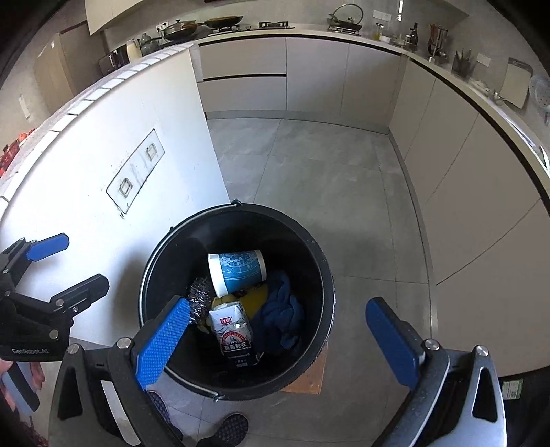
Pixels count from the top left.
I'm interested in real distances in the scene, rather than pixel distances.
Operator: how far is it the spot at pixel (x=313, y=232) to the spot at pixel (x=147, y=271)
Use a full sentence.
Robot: The distance separating the spot at pixel (x=313, y=232) and the spot at pixel (x=147, y=271) is roughly 87.2 cm.
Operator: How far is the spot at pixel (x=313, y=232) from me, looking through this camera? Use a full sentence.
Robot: From the viewpoint of this photo, the spot at pixel (x=313, y=232) is 103.2 cm away.
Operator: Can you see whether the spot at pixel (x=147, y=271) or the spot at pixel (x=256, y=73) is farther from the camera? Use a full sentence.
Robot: Of the pair the spot at pixel (x=147, y=271) and the spot at pixel (x=256, y=73), the one farther out is the spot at pixel (x=256, y=73).
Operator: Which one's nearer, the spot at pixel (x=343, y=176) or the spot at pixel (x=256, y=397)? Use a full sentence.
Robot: Of the spot at pixel (x=343, y=176) and the spot at pixel (x=256, y=397), the one in front from the camera's view is the spot at pixel (x=256, y=397).
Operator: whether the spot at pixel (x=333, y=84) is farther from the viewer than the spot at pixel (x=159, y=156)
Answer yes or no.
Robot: yes
